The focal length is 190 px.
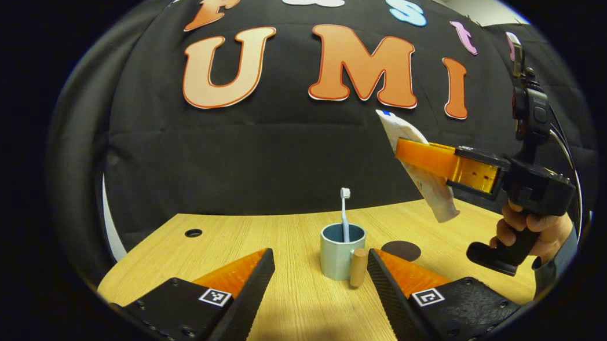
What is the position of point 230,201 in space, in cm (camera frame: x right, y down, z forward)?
(-23.7, 11.1, 55.6)

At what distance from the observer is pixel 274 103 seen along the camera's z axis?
0.486m

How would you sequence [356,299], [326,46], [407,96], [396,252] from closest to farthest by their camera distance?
[356,299] → [396,252] → [326,46] → [407,96]

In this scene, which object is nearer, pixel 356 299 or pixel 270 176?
pixel 356 299

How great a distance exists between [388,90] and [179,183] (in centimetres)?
76.5

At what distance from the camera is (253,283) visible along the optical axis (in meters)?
0.091

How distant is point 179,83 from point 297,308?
0.707 m

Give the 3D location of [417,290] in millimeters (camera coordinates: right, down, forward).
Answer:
(62, 77, 68)

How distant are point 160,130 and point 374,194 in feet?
2.542

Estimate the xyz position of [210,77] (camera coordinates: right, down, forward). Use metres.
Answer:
(-0.281, -0.308, 0.434)

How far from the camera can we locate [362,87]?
491mm

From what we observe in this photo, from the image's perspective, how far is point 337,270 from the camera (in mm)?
270

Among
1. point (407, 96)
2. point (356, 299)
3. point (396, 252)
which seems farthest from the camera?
point (407, 96)

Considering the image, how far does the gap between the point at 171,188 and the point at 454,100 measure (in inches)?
43.92

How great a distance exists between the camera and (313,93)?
485 mm

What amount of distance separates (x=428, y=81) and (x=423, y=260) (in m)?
0.661

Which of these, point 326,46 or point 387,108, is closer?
point 326,46

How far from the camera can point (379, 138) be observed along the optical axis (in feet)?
1.822

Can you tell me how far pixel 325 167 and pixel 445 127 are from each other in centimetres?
51.2

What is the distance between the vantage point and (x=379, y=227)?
46.4cm

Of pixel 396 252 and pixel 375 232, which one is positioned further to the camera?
pixel 375 232

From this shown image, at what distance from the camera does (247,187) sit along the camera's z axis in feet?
1.805

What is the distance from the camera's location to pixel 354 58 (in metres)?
0.459
